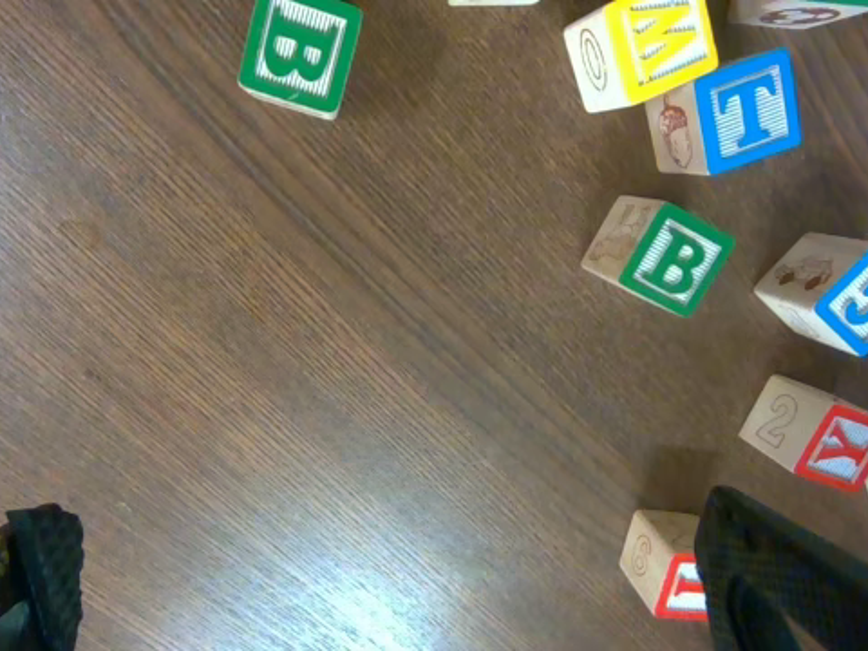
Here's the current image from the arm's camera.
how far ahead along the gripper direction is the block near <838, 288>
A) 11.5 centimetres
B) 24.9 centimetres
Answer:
A
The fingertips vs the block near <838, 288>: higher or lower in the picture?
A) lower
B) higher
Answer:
A
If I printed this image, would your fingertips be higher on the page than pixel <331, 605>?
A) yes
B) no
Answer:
A
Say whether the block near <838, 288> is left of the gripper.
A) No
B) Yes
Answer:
A
